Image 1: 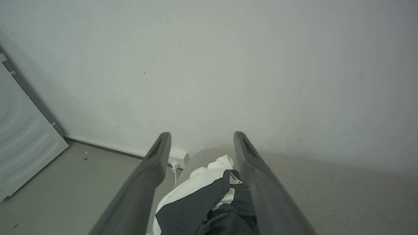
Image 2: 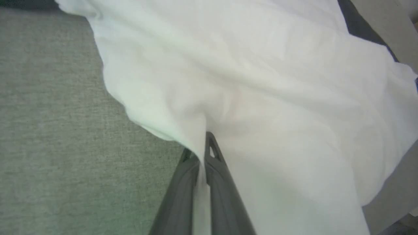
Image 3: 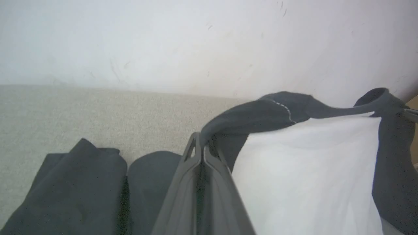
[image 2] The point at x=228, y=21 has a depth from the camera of 13.5 centimetres.
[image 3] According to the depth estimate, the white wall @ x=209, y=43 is 42.5 centimetres from the camera.
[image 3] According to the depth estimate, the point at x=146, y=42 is 40.2 centimetres from the camera.
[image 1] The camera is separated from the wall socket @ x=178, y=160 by 80.6 centimetres.
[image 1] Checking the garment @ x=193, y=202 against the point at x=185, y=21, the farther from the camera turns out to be the point at x=185, y=21.
